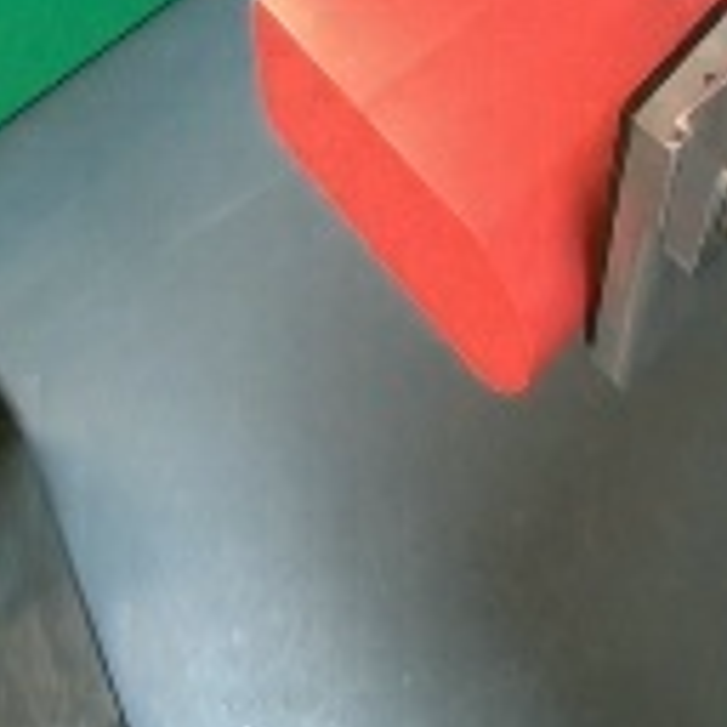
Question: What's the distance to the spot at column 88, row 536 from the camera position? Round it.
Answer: It's about 24 cm away.

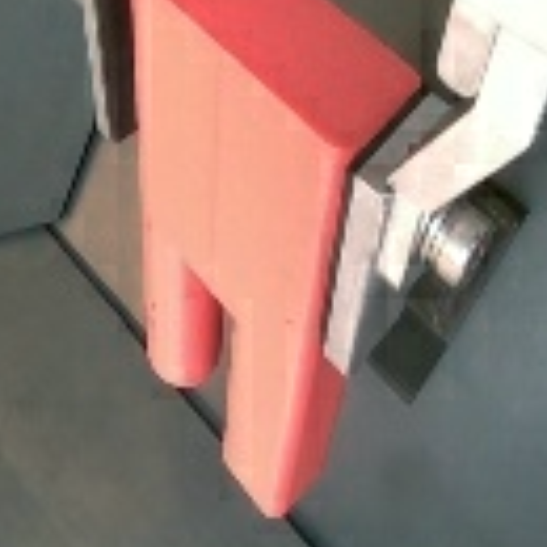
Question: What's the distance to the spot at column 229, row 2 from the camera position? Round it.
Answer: It's about 12 cm away.

